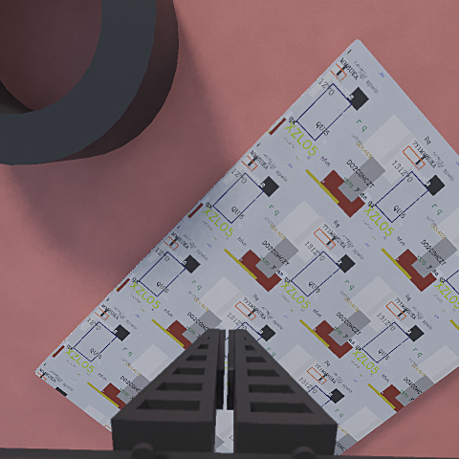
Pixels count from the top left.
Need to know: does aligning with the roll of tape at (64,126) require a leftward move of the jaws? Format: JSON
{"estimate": true}

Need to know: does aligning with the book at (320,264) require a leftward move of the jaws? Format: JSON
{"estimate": false}

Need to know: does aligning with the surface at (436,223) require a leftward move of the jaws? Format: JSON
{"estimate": false}

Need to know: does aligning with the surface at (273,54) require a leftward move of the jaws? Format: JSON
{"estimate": false}

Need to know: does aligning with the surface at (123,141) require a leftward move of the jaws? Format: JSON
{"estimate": true}

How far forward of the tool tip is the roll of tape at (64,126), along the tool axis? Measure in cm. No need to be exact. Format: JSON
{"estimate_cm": 2}

